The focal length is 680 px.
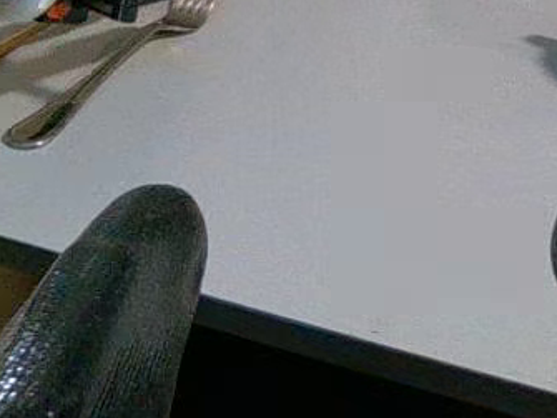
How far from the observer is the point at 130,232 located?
8.1 centimetres

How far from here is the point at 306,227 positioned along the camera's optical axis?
26.3 centimetres

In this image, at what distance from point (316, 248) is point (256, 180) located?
47mm

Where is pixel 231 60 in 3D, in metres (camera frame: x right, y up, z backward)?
(-0.025, 0.081, -0.366)

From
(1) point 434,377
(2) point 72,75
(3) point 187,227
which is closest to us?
(3) point 187,227

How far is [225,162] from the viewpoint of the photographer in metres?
0.294

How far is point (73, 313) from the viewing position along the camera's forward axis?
0.223ft

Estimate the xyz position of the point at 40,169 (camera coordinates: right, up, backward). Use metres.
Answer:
(-0.098, 0.017, -0.285)

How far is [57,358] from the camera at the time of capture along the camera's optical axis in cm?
6.3

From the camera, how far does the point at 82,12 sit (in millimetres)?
350

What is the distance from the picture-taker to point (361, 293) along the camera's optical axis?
0.777 ft

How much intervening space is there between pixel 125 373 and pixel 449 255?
0.657ft

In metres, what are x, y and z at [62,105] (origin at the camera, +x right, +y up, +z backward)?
(-0.101, 0.049, -0.323)

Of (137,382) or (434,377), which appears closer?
(137,382)

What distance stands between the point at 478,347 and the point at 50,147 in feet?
0.638

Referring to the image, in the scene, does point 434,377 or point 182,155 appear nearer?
point 434,377

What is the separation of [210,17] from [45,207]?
18.8 centimetres

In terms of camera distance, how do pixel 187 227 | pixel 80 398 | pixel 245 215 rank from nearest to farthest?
1. pixel 80 398
2. pixel 187 227
3. pixel 245 215

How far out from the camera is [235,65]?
36.1cm

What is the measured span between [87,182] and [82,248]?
207mm

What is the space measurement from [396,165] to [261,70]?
0.104 metres

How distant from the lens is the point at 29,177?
0.281m

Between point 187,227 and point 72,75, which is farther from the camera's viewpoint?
point 72,75
